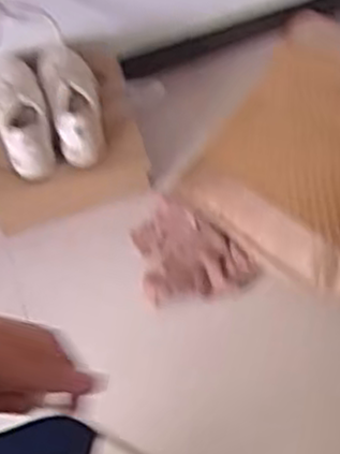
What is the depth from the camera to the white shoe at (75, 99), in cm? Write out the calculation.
Edges: (56, 44), (94, 165)
True size across the view ≈ 24.0 cm
Size in pixels = √((94 − 56)² + (165 − 44)²) = 127 px
Focal length ≈ 810 px
Depth = focal length × true size ÷ size in pixels = 810 × 24.0 ÷ 127 = 153.1 cm
